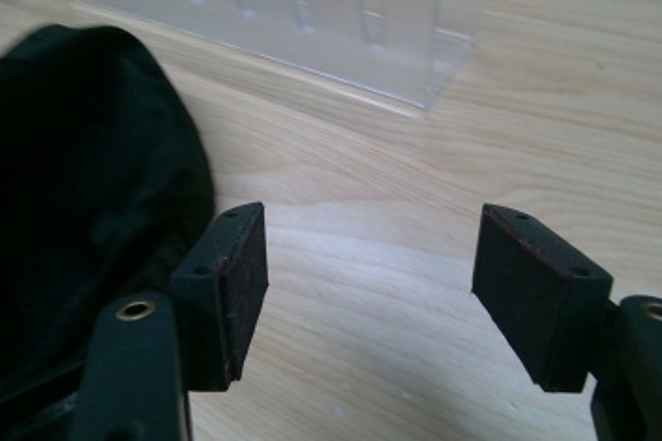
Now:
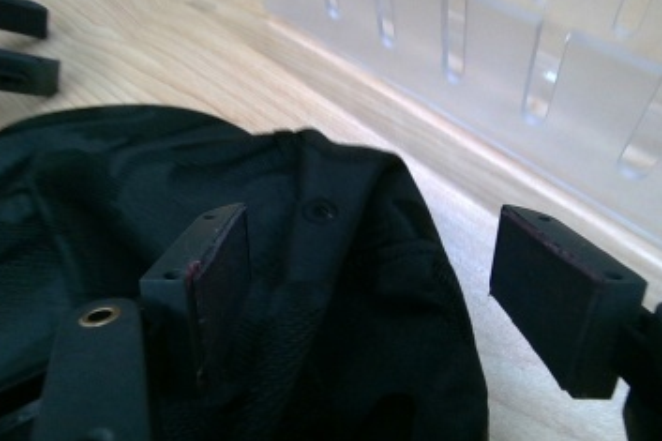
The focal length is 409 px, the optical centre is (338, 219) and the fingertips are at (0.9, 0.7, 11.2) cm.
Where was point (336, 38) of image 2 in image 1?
[138, 6]
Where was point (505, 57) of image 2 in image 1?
out of view
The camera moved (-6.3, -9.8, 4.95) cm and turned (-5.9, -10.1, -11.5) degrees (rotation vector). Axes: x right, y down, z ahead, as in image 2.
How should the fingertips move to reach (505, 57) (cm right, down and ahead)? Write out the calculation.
Same point in image 1: out of view, so can't triangulate
Depth by eye ~ 15.9 cm
Right of the camera = (x - centre x) * depth / focal length = (505 - 338) * 15.9 / 409 = 6.5 cm
Down from the camera = (y - centre y) * depth / focal length = (57 - 219) * 15.9 / 409 = -6.3 cm
From the fingertips = (right, down, depth) - fingertips = (6.5, -6.3, 15.9) - (0.9, 0.7, 11.2) = (5.6, -7.0, 4.7) cm
Between the fingers? no
